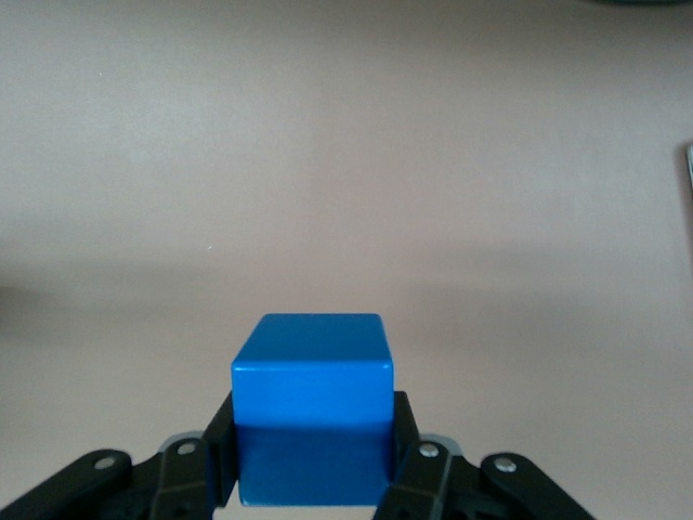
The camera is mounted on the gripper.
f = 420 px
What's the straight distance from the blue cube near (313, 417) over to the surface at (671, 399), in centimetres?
It's about 57.3 centimetres.
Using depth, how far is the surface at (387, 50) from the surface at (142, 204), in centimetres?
About 31.4 centimetres, straight-line.
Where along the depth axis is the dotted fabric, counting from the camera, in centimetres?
No dotted fabric in view, so I can't say.
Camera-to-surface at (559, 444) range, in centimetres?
It's 52.2 centimetres away.
